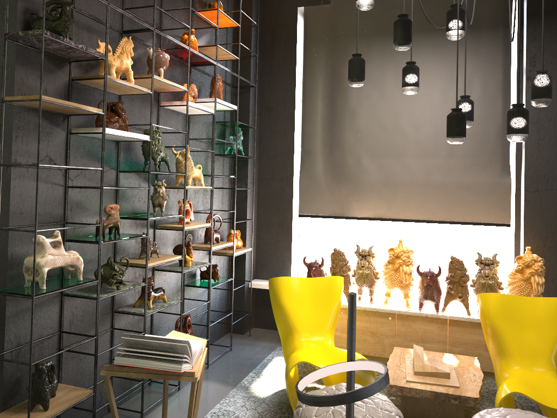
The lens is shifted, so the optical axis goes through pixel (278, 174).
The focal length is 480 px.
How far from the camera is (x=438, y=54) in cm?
501

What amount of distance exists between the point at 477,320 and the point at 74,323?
326 cm

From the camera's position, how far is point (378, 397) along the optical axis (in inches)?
116

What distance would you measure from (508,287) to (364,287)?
1.25m

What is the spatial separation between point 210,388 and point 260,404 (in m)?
0.50

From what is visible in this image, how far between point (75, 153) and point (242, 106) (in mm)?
2546

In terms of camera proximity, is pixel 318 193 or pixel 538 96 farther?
pixel 318 193

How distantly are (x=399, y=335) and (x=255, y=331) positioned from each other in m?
1.71

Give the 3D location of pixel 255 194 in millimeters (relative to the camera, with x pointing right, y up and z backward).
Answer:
(-267, -236, -5551)

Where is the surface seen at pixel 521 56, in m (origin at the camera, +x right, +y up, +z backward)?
(2.40, 1.16, -4.75)

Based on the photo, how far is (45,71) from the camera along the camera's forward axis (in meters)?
2.84

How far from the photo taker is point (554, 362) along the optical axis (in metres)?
3.38

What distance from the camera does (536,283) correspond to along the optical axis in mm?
4011

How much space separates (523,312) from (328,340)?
1490mm

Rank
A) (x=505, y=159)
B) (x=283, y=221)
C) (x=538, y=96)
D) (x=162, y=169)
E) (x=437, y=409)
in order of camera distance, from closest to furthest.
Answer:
(x=538, y=96) → (x=437, y=409) → (x=162, y=169) → (x=505, y=159) → (x=283, y=221)

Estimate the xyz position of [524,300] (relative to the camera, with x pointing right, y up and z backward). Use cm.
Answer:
(183, -94, -358)

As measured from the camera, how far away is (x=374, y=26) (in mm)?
5222

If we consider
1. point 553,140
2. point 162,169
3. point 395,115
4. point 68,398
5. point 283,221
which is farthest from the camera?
point 283,221

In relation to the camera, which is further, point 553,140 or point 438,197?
point 438,197

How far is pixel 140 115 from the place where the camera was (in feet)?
12.2

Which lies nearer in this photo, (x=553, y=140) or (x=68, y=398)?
(x=68, y=398)

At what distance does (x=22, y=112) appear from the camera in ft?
8.81

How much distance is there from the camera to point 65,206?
2.99 meters
